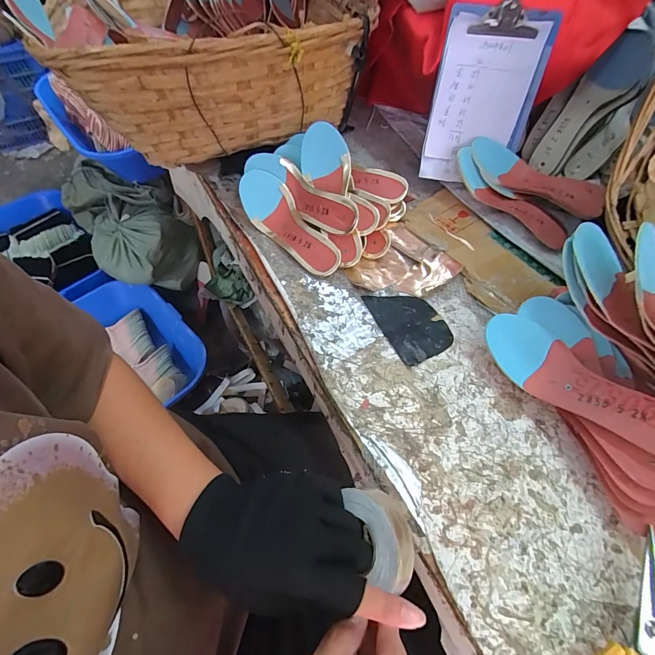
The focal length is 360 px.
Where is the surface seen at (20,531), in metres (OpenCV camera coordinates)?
(-0.164, 0.109, 0.191)

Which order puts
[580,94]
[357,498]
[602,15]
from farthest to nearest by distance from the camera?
[580,94]
[602,15]
[357,498]

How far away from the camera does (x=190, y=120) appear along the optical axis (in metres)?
0.506

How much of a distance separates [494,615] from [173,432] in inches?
12.20

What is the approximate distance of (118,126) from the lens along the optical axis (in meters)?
0.513

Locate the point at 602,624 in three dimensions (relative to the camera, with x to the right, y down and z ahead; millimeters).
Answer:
(220, 238, 291)

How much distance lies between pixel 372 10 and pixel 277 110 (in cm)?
22.2

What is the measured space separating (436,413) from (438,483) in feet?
0.234

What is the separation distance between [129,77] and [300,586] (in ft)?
1.892

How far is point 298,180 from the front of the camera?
0.527 metres

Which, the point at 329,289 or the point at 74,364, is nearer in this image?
the point at 74,364

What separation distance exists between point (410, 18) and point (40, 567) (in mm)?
818

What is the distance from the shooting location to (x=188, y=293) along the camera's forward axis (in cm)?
128.5

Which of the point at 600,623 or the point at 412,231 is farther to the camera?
the point at 412,231

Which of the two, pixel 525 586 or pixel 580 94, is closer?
pixel 525 586

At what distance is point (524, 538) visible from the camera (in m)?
0.325

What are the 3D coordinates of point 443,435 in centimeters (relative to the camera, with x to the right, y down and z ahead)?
(12.1, 11.2, 37.6)

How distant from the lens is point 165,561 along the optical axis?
0.996ft

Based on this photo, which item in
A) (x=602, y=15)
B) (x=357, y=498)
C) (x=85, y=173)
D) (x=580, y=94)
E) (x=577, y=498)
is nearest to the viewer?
(x=357, y=498)

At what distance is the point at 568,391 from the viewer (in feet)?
1.209

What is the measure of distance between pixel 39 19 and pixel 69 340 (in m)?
0.582

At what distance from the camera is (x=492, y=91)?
514 mm

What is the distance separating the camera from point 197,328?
1.269 m
